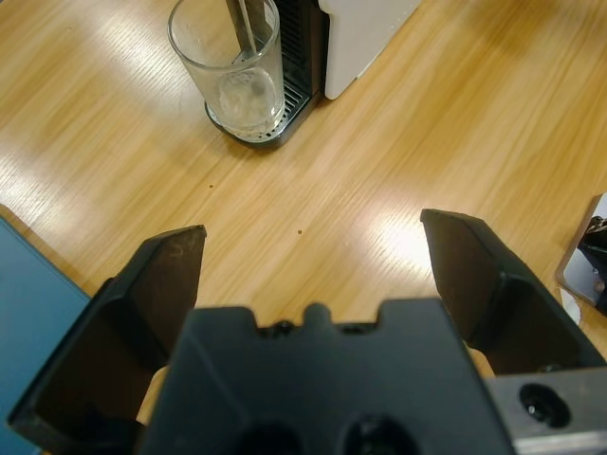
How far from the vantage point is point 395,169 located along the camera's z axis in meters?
0.281

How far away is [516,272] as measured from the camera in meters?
0.073

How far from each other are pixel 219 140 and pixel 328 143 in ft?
0.361

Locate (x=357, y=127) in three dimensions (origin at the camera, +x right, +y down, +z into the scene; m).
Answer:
(0.048, -0.122, 0.289)

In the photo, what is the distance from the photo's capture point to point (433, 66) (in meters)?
0.303

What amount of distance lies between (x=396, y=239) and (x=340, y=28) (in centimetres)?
17.7

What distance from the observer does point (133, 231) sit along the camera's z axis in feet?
0.871

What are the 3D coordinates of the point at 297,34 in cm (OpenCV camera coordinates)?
(-0.9, -15.8, 20.9)

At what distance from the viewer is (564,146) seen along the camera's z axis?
0.288 metres

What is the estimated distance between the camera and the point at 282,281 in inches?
10.22

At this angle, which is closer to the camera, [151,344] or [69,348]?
[69,348]

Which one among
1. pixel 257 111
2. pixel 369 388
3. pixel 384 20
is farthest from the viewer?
pixel 384 20

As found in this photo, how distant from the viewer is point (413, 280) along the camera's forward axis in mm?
261

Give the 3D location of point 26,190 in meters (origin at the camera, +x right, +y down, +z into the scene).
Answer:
(-0.280, -0.055, 0.271)

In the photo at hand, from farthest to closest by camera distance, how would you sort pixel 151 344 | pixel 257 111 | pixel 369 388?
pixel 257 111, pixel 151 344, pixel 369 388

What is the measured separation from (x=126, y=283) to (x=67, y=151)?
301mm

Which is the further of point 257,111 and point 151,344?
point 257,111

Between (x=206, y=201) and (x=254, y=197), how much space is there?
47mm

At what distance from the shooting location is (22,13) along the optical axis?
1.019 feet

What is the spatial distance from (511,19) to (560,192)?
21.6cm

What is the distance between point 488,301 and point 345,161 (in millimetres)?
228

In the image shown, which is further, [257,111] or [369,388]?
[257,111]

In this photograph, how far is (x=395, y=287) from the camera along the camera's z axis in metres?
0.259
